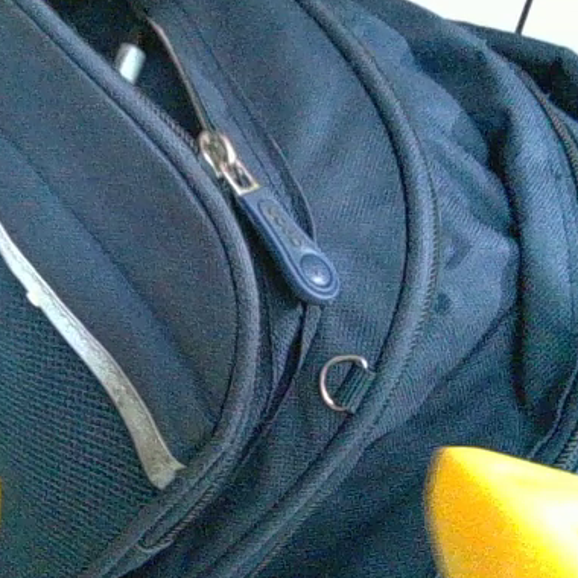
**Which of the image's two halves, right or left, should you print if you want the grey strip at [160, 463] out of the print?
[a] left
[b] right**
b

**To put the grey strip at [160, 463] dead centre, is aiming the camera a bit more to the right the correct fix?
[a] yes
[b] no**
b

